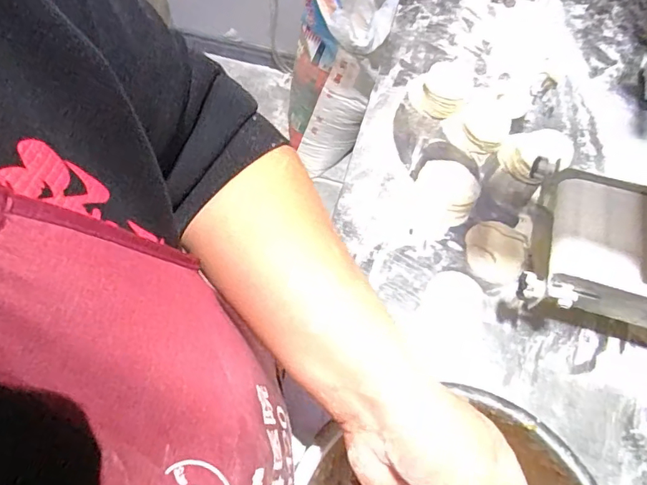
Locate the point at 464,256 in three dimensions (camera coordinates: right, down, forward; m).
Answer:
(0.181, 0.018, 0.646)

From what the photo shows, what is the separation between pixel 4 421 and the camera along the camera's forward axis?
0.492ft

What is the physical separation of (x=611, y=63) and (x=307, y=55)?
75.3 centimetres

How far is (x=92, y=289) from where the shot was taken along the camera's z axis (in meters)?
0.19

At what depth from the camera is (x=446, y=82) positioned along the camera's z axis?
2.487ft

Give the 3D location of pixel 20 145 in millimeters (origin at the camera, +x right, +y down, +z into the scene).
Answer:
(-104, -33, 166)

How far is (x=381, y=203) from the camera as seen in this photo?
668 millimetres

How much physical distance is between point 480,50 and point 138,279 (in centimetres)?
74.9

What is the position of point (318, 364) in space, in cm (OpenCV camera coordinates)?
(-0.3, 7.1, 28.6)

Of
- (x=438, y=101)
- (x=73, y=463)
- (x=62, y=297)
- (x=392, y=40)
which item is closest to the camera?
(x=73, y=463)

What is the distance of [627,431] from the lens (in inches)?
22.30

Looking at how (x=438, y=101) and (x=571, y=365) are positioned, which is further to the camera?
(x=438, y=101)

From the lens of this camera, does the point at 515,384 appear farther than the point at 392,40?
No

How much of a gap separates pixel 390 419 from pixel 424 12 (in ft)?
2.48

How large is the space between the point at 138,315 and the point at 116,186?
0.182 feet

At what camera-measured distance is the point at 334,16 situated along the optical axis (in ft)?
3.60

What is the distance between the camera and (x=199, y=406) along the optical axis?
24.0cm

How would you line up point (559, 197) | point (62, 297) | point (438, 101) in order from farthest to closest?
1. point (438, 101)
2. point (559, 197)
3. point (62, 297)

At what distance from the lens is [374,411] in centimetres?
27.5

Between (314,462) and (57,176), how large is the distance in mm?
360

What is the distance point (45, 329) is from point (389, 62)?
72.6cm

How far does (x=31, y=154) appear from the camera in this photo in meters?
0.17

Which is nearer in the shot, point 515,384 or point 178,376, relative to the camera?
point 178,376
